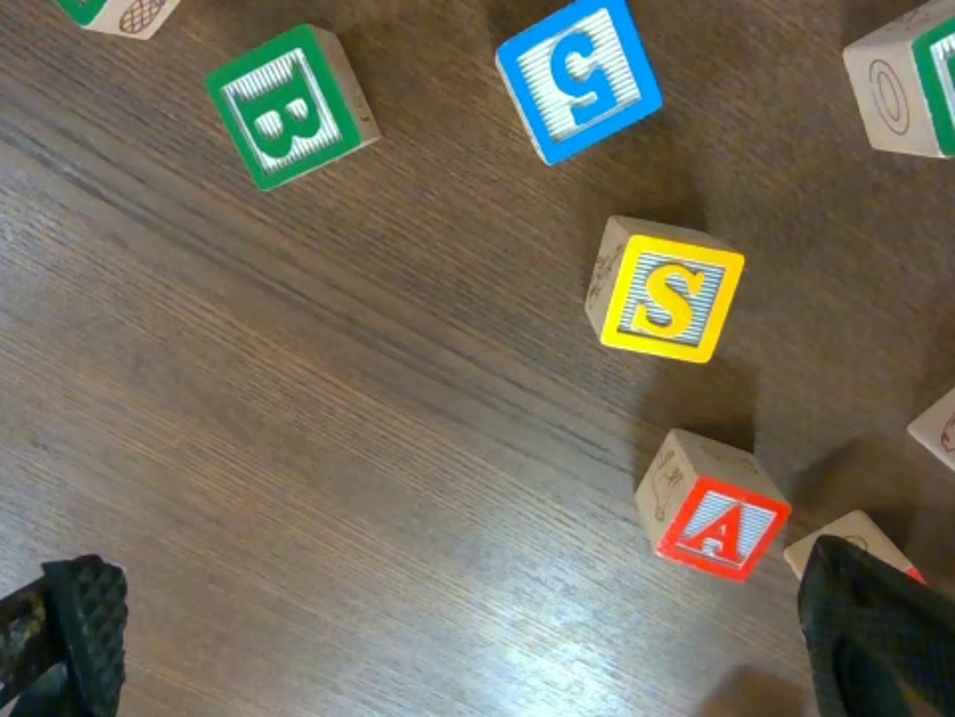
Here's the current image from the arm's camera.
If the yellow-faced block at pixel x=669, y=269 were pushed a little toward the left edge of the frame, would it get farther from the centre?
No
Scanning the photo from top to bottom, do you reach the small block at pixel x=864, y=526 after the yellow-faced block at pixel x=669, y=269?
Yes
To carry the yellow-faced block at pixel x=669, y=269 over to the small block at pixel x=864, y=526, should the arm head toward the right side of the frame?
Yes
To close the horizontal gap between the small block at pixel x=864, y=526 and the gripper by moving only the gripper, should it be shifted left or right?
Right
